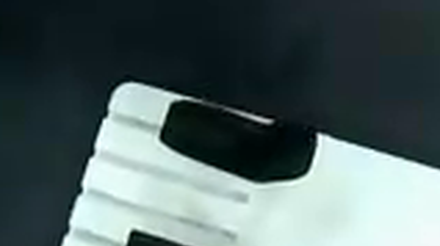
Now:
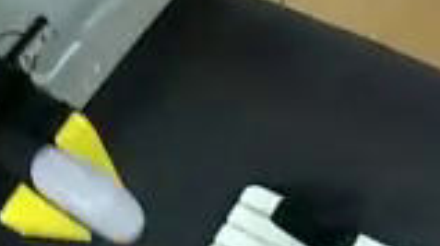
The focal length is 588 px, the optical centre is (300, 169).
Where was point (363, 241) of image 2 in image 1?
[326, 146]
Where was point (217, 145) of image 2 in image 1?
[61, 28]
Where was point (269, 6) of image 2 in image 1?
out of view
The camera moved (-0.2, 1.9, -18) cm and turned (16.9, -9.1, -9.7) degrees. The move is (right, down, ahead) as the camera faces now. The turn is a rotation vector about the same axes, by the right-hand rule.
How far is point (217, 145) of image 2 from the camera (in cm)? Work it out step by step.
Match in image 1: (61, 28)
Lens distortion: too large to triangulate
Estimated depth ≈ 50.1 cm
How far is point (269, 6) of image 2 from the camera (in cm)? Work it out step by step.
Match in image 1: out of view, so can't triangulate
Estimated depth ≈ 58.0 cm
